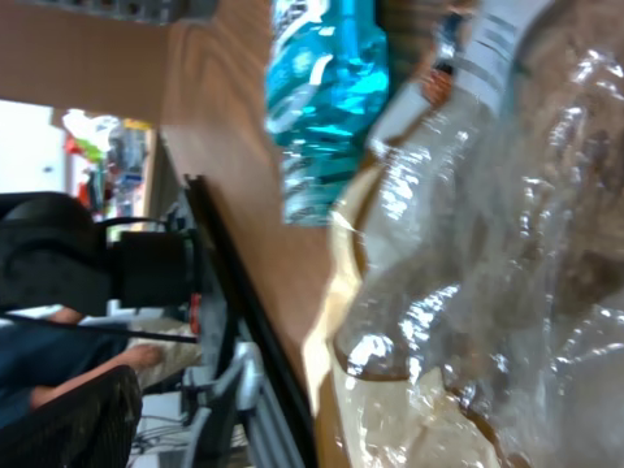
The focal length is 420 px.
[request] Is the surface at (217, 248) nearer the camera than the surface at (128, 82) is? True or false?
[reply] true
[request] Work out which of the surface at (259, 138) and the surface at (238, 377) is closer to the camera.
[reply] the surface at (238, 377)
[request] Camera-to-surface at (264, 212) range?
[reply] 29.9 centimeters
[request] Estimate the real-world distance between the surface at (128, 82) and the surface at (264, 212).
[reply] 61.5 centimeters
